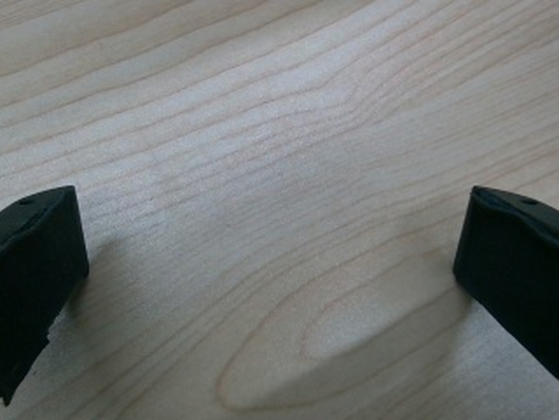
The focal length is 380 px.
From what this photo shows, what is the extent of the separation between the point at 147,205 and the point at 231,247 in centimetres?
2.5

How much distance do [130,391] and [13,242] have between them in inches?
1.72

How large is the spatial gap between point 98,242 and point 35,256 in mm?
30

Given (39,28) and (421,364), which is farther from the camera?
(39,28)

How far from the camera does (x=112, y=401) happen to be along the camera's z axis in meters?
0.080

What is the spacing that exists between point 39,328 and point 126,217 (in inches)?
1.48

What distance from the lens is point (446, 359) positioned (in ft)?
0.301

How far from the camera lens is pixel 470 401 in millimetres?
89

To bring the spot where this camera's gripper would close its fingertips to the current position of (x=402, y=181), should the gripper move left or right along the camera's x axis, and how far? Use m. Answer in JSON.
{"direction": "right", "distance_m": 0.034}

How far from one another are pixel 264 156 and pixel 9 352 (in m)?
0.074

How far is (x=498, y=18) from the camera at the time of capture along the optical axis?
13.7 centimetres

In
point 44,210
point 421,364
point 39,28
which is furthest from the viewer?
point 39,28

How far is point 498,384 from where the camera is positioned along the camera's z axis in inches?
3.58

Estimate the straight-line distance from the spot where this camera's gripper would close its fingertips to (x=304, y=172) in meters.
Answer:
0.015

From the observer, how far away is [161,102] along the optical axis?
111 mm

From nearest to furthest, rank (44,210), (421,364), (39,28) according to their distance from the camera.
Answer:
(44,210), (421,364), (39,28)

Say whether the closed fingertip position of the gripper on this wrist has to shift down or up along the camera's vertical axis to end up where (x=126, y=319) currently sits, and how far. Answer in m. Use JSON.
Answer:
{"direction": "down", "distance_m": 0.024}

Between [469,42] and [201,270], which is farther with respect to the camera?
[469,42]

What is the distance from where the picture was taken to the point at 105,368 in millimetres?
83

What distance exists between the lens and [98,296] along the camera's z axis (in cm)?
8.8

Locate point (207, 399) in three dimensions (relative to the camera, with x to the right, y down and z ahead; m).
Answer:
(-0.016, 0.042, 0.083)

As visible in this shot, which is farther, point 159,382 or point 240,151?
point 240,151

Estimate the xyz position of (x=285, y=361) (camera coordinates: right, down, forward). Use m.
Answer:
(0.001, 0.035, 0.088)

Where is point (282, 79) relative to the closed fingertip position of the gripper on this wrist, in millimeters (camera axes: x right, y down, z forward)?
(1, -42, 6)

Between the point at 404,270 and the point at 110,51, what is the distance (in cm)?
10.9

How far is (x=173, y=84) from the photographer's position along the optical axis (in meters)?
0.114

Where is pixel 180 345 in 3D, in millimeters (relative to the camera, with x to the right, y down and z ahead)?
(-23, 32, 86)
